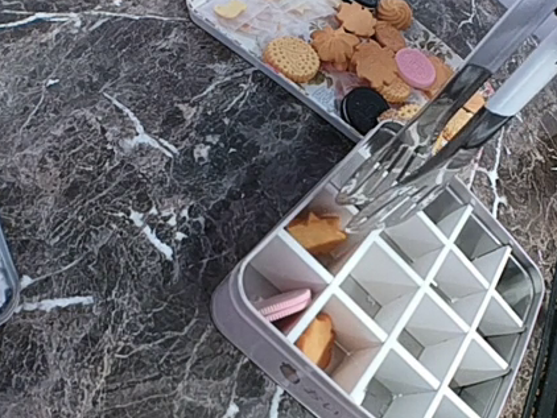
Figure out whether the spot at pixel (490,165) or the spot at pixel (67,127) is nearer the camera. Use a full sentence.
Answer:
Comparing the spot at pixel (67,127) with the spot at pixel (490,165), the nearer to the camera is the spot at pixel (67,127).
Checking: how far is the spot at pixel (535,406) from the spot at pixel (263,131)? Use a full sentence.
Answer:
The estimated distance from the spot at pixel (263,131) to the spot at pixel (535,406) is 0.325 m.
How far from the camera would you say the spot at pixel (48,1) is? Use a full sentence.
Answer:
The z-distance from the camera to the spot at pixel (48,1) is 0.312 m.
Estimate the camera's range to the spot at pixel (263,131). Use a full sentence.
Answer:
Relative to the camera, the spot at pixel (263,131) sits at a depth of 0.334 m.
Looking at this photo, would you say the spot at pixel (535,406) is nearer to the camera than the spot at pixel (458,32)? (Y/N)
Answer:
Y.
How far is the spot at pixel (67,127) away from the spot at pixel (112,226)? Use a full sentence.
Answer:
A straight line from the spot at pixel (67,127) to the spot at pixel (112,226) would be 0.077 m long.
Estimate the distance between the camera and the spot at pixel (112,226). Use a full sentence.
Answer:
In this image, the depth of the spot at pixel (112,226) is roughly 0.262 m.
